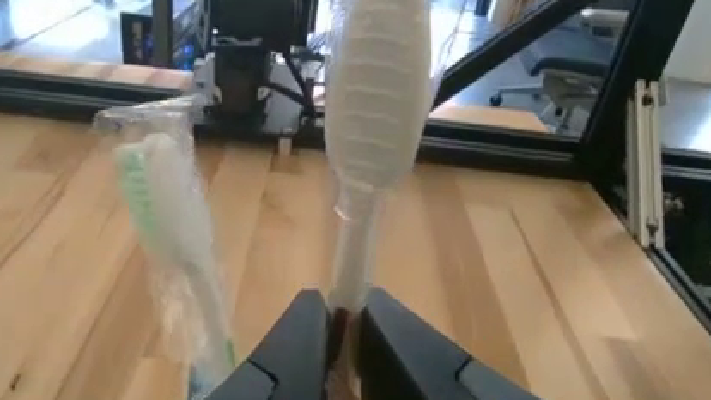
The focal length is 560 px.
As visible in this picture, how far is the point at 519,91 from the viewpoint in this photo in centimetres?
305.3

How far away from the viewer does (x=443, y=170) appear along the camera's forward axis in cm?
56.6

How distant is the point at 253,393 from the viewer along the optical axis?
0.063m

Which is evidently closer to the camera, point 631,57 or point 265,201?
point 265,201

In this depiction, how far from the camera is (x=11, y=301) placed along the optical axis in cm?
31.7

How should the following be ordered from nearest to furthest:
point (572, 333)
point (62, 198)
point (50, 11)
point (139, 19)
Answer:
point (572, 333) → point (62, 198) → point (139, 19) → point (50, 11)

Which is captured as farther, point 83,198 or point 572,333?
point 83,198

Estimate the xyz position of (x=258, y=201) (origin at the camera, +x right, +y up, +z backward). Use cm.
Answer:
(-8.3, -0.2, -46.3)

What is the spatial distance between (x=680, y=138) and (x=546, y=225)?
3.202 metres

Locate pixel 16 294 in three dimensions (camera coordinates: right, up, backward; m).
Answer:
(-0.211, -0.059, -0.322)

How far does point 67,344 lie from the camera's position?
0.972 ft

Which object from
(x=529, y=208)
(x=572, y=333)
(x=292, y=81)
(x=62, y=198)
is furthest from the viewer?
(x=292, y=81)

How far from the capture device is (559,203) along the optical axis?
21.20 inches

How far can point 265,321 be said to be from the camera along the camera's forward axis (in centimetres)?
34.1

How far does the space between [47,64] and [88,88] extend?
13.9cm

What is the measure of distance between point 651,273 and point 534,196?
124mm

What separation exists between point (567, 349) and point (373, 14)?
1.147ft

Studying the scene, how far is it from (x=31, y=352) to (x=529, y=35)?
46.6cm

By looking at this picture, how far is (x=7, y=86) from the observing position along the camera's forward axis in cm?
56.0

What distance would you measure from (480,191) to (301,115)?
0.189 metres

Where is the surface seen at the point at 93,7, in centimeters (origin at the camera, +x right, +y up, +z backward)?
(-185.4, 136.3, -377.3)

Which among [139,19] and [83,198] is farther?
[139,19]

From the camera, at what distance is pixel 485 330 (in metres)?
0.366
